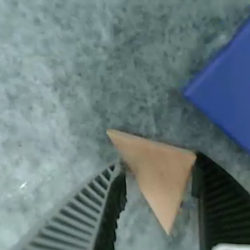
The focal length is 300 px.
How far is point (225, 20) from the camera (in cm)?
10.8
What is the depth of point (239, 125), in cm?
11.2
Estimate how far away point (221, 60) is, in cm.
10.5
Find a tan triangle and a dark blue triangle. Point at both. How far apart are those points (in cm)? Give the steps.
Tan triangle: pixel (161, 180), depth: about 12.0 cm
Dark blue triangle: pixel (248, 88), depth: about 10.8 cm
Gap in the image plane: about 4.7 cm
Depth gap = 12.0 - 10.8 = 1.2 cm
Total distance = sqrt(gap in the image plane^2 + depth gap^2) = sqrt(4.7^2 + 1.2^2) = 4.9 cm
